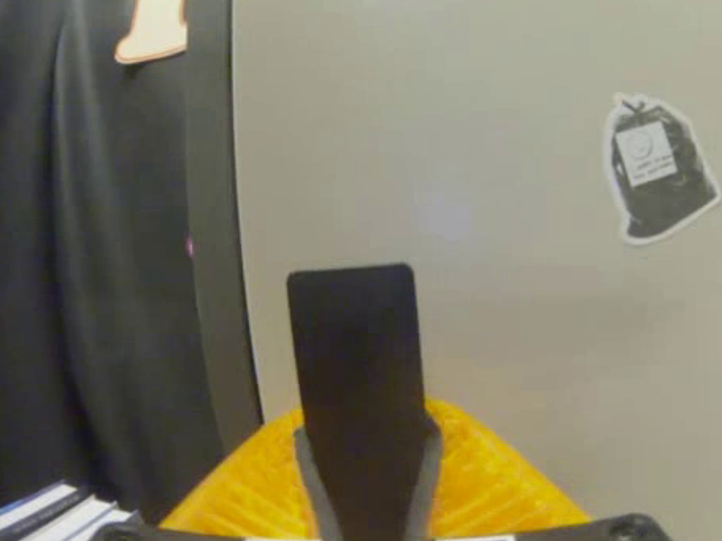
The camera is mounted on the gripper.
Judging from the image, how far is the spot at column 32, row 21 from the spot at column 97, row 70?
A. 27 cm B. 17 cm C. 44 cm
Answer: B
How far away does the spot at column 32, row 21 sit from the point where this was shot?
A. 65 cm B. 131 cm C. 535 cm D. 265 cm
Answer: A
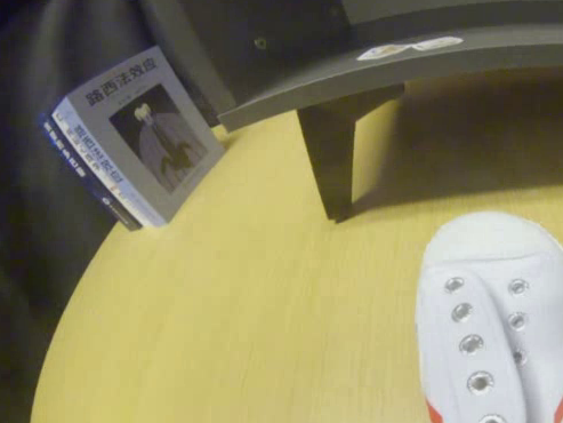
Judging from the image, how far is the dark grey shoe cabinet at column 496, row 60 from the small sticker at column 421, row 46?
A. 3 cm B. 9 cm C. 6 cm D. 5 cm
Answer: D
How far away does the small sticker at column 421, row 46 sit from the point where this was shot?
A. 18 cm B. 37 cm C. 4 cm D. 9 cm
Answer: A
